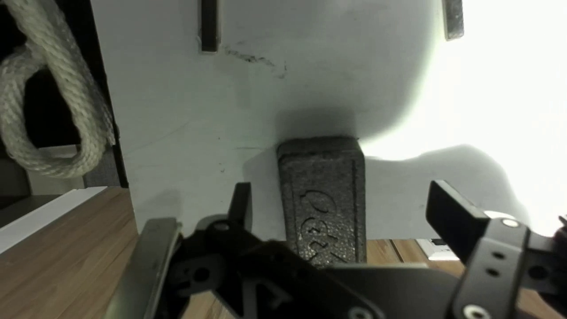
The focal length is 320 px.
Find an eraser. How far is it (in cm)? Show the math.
Position in the image: (325, 177)
Edges: (282, 205), (365, 197)
Size in pixels = √((365 − 282)² + (205 − 197)²) = 83 px
True size ≈ 4.5 cm
Depth = focal length × true size / size in pixels = 320 × 4.5 / 83 = 17.3 cm
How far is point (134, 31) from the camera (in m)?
0.202
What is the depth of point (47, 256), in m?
0.767
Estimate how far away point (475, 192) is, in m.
0.208
